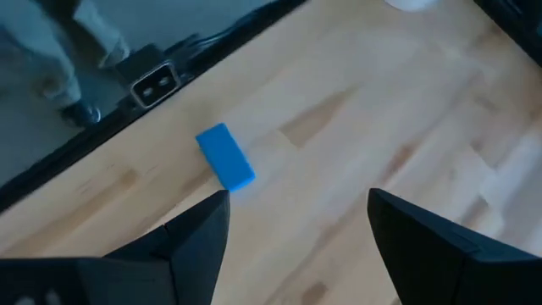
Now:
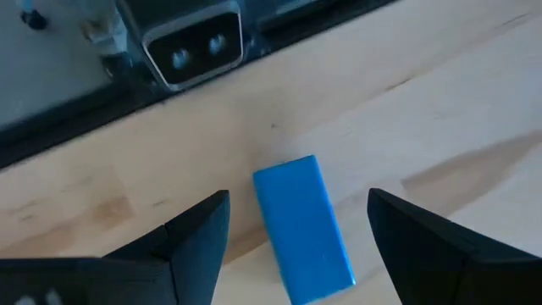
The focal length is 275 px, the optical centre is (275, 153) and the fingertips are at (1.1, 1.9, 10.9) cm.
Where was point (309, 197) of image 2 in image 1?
[224, 142]
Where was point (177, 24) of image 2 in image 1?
[143, 77]
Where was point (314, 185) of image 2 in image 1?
[226, 136]
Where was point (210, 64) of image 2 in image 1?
[164, 91]
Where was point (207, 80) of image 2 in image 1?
[163, 99]
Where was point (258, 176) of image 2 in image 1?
[198, 137]
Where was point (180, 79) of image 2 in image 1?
[150, 102]
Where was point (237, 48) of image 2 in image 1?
[174, 81]
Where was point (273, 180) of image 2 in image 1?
[205, 137]
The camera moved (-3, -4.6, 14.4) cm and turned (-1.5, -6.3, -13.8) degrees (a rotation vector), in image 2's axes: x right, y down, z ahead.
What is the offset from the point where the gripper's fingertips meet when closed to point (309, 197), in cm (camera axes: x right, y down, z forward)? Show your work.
In image 1: (224, 142)
Lens distortion: small
Without the rotation = (224, 142) rotated by (1.5, 6.3, 13.8) degrees = (259, 127)
Parallax in y = 127 - 197 = -70 px
Pixels from centre = 127 - 153 = -26 px
Depth = (focal length × move down - pixels from centre × move ahead) / parallax = (275 × (-4.6) - (-26) × 14.4) / (-70) = (-1265 - (-374.4)) / (-70) = -890.6 / (-70) = 12.7 cm
Right of the camera = (x - centre x) × depth / focal length = (309 - 275) × 12.7 / 275 = 1.6 cm
Down from the camera = (y - centre y) × depth / focal length = (197 - 153) × 12.7 / 275 = 2.0 cm
From the fingertips = (right, down, depth) - fingertips = (1.6, 2.0, 12.7) - (1.1, 1.9, 10.9) = (0.5, 0.1, 1.8) cm
Between the fingers? no
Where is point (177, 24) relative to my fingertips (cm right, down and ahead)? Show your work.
In image 1: (143, 77)
Lens distortion: small
Without the rotation = (143, 77) rotated by (1.5, 6.3, 13.8) degrees = (199, 48)
Parallax in y = 48 - 24 = 24 px
Pixels from centre = 48 - 153 = -105 px
Depth = (focal length × move down - pixels from centre × move ahead) / parallax = (275 × (-4.6) - (-105) × 14.4) / 24 = (-1265 - (-1512)) / 24 = 247 / 24 = 10.3 cm
Right of the camera = (x - centre x) × depth / focal length = (177 - 275) × 10.3 / 275 = -3.7 cm
Down from the camera = (y - centre y) × depth / focal length = (24 - 153) × 10.3 / 275 = -4.8 cm
From the fingertips = (right, down, depth) - fingertips = (-3.7, -4.8, 10.3) - (1.1, 1.9, 10.9) = (-4.8, -6.7, -0.6) cm
Between the fingers? no
